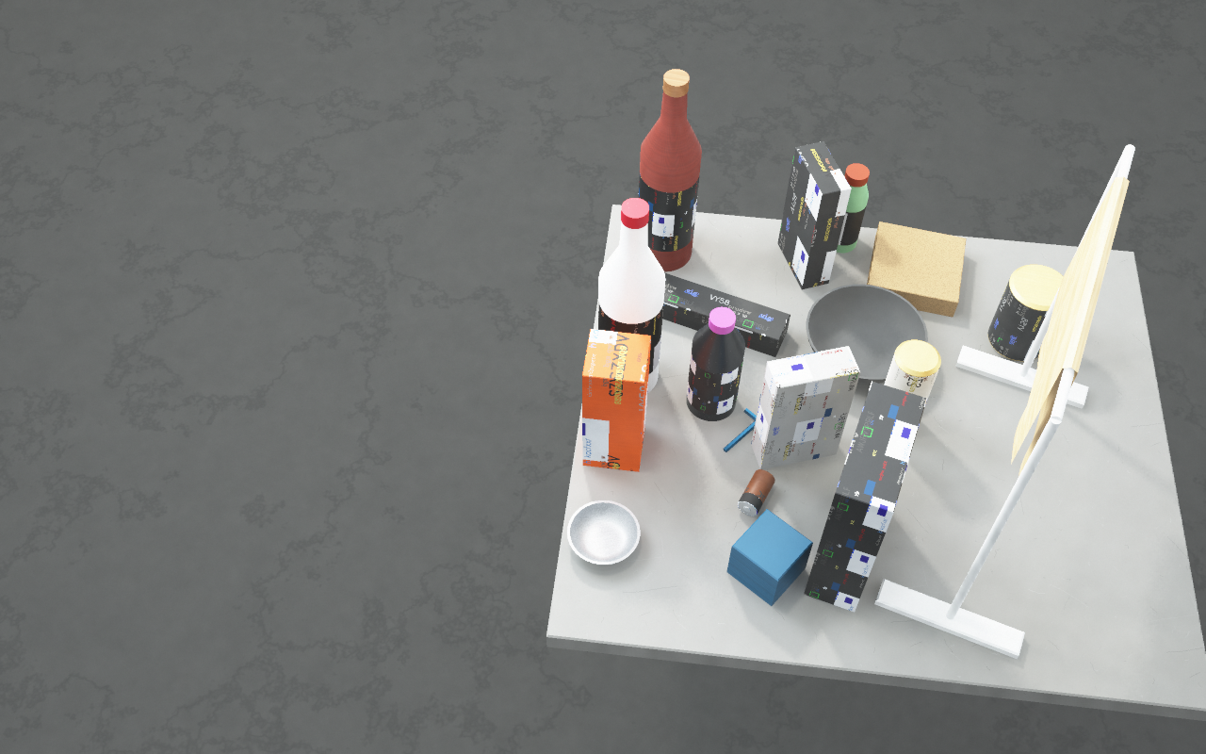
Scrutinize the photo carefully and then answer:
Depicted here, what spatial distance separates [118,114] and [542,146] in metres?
0.969

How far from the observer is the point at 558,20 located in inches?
120.18

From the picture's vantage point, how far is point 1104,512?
4.819 ft

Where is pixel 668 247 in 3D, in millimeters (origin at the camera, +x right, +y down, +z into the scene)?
(86, -170, 1642)

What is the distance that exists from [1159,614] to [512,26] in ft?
7.071

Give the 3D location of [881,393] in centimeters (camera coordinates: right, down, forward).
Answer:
(28.8, 1.7, 129.4)

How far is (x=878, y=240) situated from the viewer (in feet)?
5.498

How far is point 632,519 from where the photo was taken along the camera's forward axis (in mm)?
1435

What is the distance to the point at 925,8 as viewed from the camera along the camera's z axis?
3.094 m

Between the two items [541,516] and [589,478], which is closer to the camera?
[589,478]

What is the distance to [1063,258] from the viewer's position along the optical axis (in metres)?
1.702

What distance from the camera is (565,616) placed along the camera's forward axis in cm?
138.4

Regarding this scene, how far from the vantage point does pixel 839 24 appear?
3052 millimetres

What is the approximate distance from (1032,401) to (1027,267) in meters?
0.392

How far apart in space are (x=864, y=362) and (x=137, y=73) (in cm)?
206.5

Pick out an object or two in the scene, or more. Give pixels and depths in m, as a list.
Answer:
- can (1023, 310): 1.523 m

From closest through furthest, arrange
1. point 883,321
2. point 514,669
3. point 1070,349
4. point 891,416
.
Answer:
point 1070,349, point 891,416, point 883,321, point 514,669

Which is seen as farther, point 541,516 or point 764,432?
point 541,516
